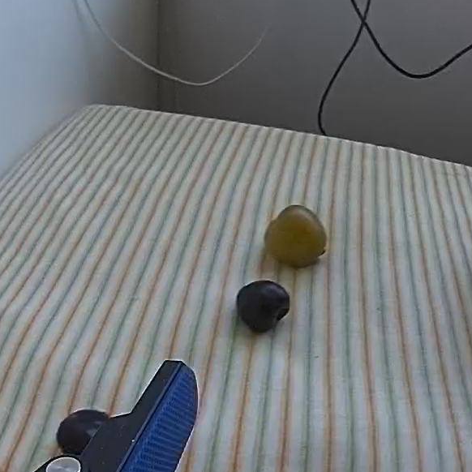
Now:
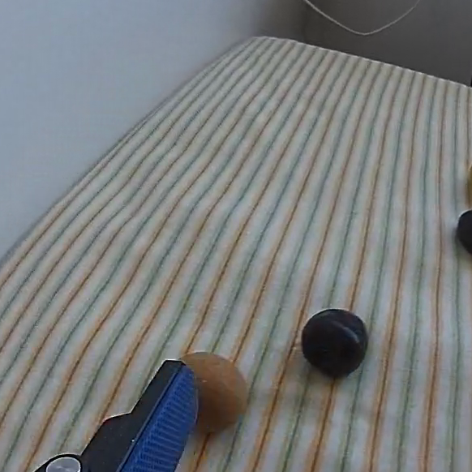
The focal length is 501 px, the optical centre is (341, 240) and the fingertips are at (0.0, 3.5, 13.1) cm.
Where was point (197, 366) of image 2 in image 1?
out of view
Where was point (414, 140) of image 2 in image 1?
[215, 205]
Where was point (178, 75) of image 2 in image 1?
[0, 164]
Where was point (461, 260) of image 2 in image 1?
[238, 339]
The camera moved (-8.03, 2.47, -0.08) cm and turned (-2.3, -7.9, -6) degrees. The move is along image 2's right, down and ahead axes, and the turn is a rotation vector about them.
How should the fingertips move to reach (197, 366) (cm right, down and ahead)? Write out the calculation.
Match in image 1: out of view, so can't triangulate
Depth by eye ≈ 15.1 cm
Right of the camera ≈ -4.6 cm
Down from the camera ≈ 4.0 cm
Offset = (right, down, depth) - fingertips = (-4.6, 4.0, 15.1) - (0.0, 3.5, 13.1) = (-4.6, 0.5, 2.0) cm
Between the fingers? no
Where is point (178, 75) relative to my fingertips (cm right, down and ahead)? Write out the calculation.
Match in image 1: (0, 164)
Lens distortion: too large to triangulate
Depth by eye ≈ 32.0 cm
Right of the camera ≈ -11.2 cm
Down from the camera ≈ -11.4 cm
Offset = (right, down, depth) - fingertips = (-11.2, -11.4, 32.0) - (0.0, 3.5, 13.1) = (-11.2, -14.9, 18.9) cm
Between the fingers? no
